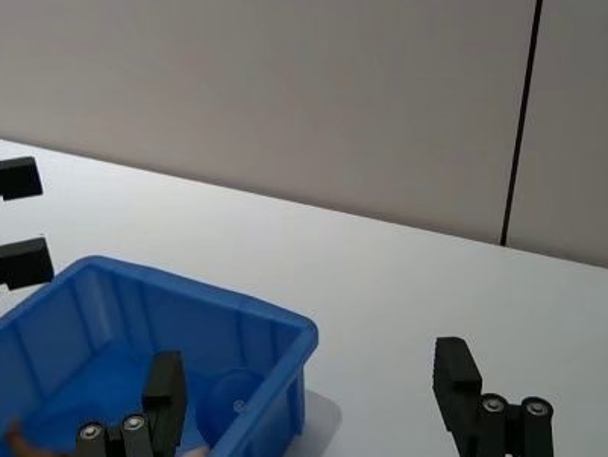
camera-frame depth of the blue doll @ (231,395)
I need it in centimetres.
34.6 cm
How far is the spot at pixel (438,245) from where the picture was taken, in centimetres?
52.4 cm
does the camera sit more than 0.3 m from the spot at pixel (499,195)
yes
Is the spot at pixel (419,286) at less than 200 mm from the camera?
no
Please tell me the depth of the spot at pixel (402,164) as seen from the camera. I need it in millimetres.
533 mm
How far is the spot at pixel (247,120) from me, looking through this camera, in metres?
0.585 m
